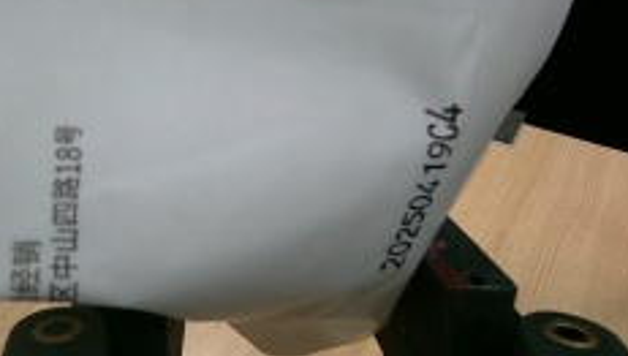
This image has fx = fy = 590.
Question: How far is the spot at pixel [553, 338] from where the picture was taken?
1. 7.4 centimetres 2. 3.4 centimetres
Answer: 1

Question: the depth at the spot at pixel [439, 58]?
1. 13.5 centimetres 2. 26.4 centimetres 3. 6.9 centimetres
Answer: 3

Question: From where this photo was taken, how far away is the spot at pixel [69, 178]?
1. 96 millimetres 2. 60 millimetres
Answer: 2

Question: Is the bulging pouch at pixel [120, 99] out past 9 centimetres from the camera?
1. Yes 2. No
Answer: 2

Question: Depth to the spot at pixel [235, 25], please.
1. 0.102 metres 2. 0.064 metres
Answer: 2

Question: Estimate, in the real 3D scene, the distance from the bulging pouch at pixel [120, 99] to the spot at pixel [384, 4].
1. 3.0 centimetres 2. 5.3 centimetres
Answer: 1

